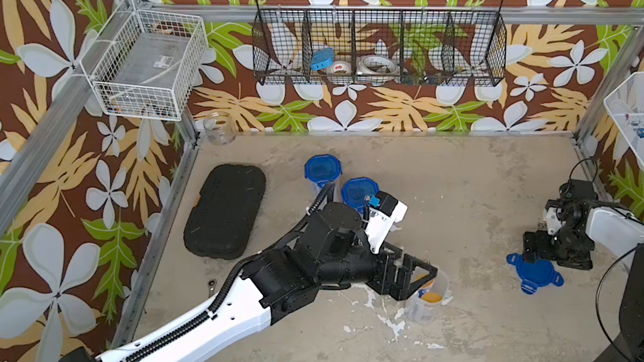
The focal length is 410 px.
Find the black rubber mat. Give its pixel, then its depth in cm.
(220, 221), 96.4 cm
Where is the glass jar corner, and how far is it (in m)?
(221, 128), 1.243 m
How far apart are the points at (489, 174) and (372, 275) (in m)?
0.645
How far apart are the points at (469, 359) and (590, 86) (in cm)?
80.6
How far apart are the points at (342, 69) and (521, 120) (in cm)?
59.1
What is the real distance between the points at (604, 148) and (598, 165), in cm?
5.4
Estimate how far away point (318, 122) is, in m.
1.246
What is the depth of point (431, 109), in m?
1.207
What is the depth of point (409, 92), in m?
1.164
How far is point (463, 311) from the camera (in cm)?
89.7
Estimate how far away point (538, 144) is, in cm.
123.0
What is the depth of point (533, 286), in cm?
92.6
